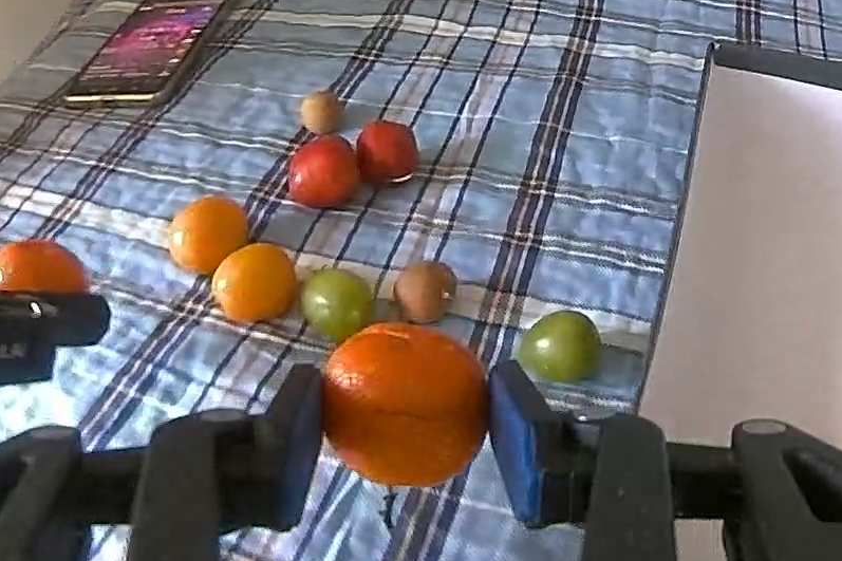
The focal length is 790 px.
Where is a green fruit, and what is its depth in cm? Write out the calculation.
Pixel: (560, 349)
Endpoints: (519, 343), (601, 349)
Apparent size = sqrt((601 - 519)^2 + (349 - 343)^2) = 82 px
Actual size: about 2.9 cm
Depth = focal length * actual size / apparent size = 790 * 2.9 / 82 = 27.9 cm
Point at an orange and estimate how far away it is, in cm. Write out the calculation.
Pixel: (208, 229)
Endpoints: (173, 260), (238, 205)
Apparent size = sqrt((238 - 173)^2 + (260 - 205)^2) = 85 px
Actual size: about 3.7 cm
Depth = focal length * actual size / apparent size = 790 * 3.7 / 85 = 34.4 cm
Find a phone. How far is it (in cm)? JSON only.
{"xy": [150, 53], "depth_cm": 49.7}
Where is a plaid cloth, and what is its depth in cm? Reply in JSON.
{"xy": [543, 67], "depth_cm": 44.9}
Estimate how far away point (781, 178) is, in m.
0.35
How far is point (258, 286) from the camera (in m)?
0.31
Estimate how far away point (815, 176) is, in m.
0.35
